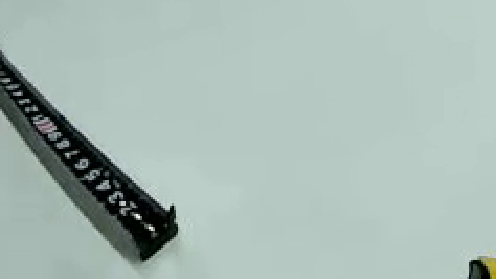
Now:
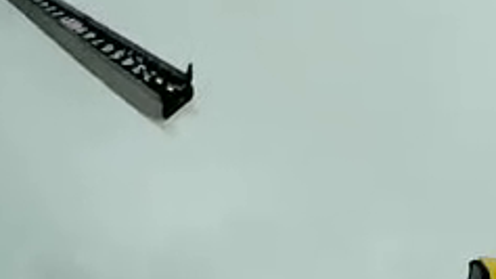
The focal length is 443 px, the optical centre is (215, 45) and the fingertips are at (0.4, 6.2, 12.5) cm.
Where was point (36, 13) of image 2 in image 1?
[7, 103]
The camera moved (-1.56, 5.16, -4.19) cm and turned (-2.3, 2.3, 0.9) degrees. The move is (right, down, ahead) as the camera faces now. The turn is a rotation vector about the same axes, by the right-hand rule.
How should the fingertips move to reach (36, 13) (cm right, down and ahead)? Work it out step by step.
Match in image 1: (7, 103)
Lens distortion: too large to triangulate
Depth by eye ≈ 30.2 cm
Right of the camera ≈ -12.9 cm
Down from the camera ≈ -2.3 cm
From the fingertips = (right, down, depth) - fingertips = (-12.9, -2.3, 30.2) - (0.4, 6.2, 12.5) = (-13.3, -8.5, 17.7) cm
Between the fingers? no
